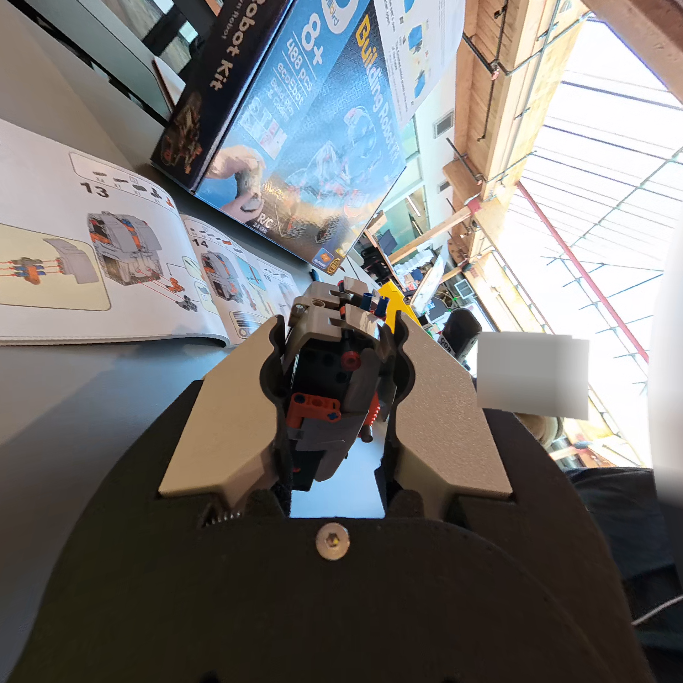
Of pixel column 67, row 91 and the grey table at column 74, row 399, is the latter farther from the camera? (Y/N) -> N
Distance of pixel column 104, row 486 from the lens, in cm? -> 6.3cm or so.
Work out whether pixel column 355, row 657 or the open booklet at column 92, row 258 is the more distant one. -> The open booklet at column 92, row 258.
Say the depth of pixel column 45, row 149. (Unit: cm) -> Pixel column 45, row 149 sits about 15.3cm away.
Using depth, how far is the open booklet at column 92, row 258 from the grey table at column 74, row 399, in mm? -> Just about 73mm.
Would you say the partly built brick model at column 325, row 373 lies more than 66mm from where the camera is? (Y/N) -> Y
